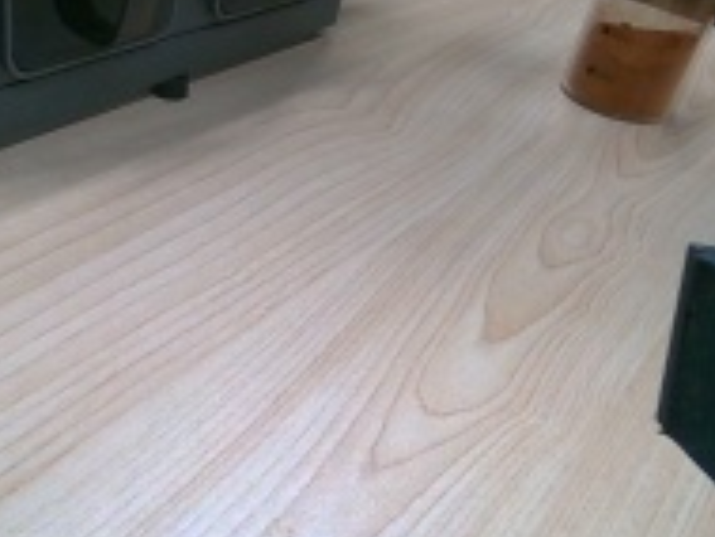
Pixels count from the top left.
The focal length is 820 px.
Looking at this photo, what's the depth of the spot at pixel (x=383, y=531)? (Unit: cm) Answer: ~22.6 cm
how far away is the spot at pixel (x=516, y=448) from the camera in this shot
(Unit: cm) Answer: ~26.5 cm
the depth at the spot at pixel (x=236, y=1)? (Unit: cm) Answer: ~41.4 cm
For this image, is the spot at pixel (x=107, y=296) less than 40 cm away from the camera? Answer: Yes
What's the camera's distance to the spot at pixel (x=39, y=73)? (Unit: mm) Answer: ~320 mm
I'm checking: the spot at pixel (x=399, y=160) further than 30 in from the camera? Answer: No
